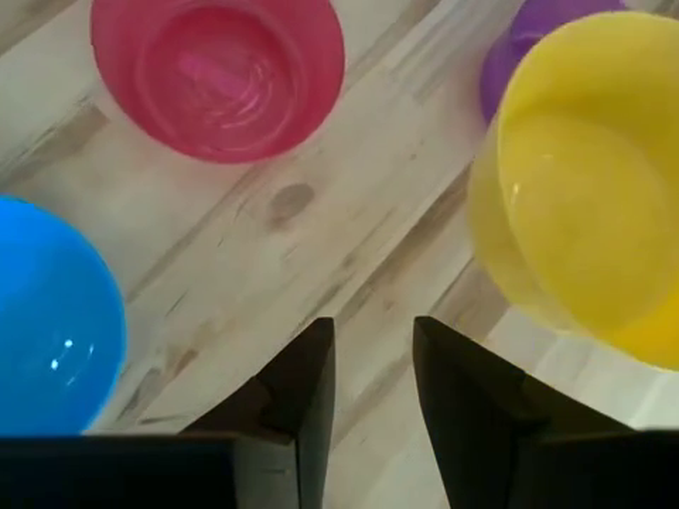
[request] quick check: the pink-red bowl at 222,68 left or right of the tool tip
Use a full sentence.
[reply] Compared with the jaws, the pink-red bowl at 222,68 is off to the left.
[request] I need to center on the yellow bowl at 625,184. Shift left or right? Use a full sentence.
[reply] From the hand's current position, the yellow bowl at 625,184 is to the right.
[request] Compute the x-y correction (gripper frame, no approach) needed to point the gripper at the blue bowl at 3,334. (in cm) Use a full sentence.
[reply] The alignment correction needed for the blue bowl at 3,334 in the gripper's own frame is 17.4 centimeters to the left and 5.7 centimeters down.
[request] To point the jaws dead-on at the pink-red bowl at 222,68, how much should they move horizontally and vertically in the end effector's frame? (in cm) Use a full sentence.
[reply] The in-plane displacement from the gripper axis to the pink-red bowl at 222,68 amounts to 7.6 centimeters to the left and 6.5 centimeters up.
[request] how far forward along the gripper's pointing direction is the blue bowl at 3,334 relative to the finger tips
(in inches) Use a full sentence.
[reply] To be level with the blue bowl at 3,334, the gripper must still advance 3.9 inches.
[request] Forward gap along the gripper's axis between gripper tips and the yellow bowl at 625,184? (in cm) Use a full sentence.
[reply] The forward offset of the yellow bowl at 625,184 from the gripper's fingertips along the gripper's pointing direction is 8.8 centimeters.
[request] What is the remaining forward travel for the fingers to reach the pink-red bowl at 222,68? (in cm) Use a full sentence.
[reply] Along the tool axis, the pink-red bowl at 222,68 sits beyond the tool tip by 18.4 centimeters.
